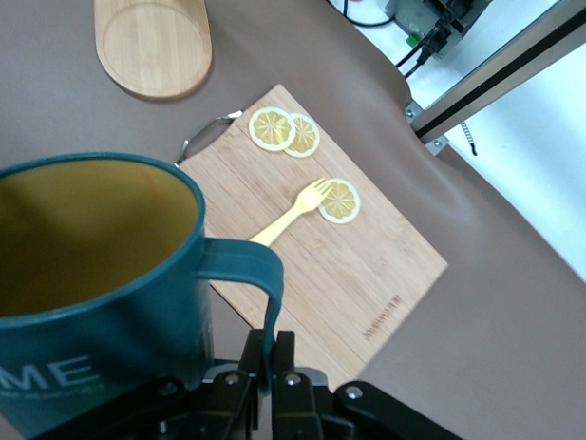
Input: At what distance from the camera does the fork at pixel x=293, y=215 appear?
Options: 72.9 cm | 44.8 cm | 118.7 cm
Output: 44.8 cm
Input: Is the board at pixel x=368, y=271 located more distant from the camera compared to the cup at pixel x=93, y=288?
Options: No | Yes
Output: Yes
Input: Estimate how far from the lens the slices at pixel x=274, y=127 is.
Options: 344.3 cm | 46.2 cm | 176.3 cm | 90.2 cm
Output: 46.2 cm
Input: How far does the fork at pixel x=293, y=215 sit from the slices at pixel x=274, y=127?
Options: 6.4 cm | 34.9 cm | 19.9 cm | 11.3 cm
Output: 11.3 cm
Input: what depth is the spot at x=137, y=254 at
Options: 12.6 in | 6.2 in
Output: 6.2 in
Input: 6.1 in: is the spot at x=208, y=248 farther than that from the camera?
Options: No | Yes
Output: No
